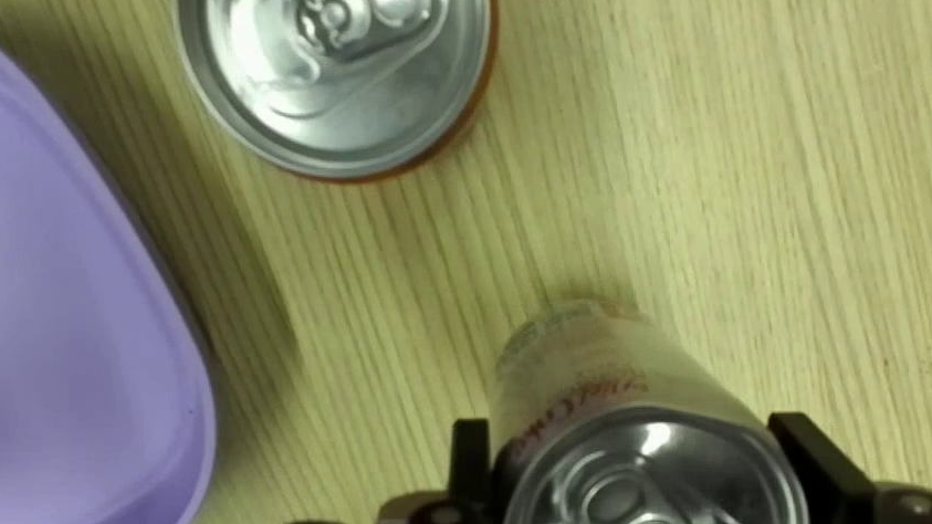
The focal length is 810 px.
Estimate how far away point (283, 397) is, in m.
0.27
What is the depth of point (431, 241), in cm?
25.2
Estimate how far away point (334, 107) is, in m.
0.14
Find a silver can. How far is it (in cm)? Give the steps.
Location: (339, 70)
Edges: (195, 82), (484, 82)
Size in the image = 484 − 195 = 289 px
Real size ≈ 5.1 cm
Depth = focal length × real size / size in the image = 810 × 5.1 / 289 = 14.3 cm
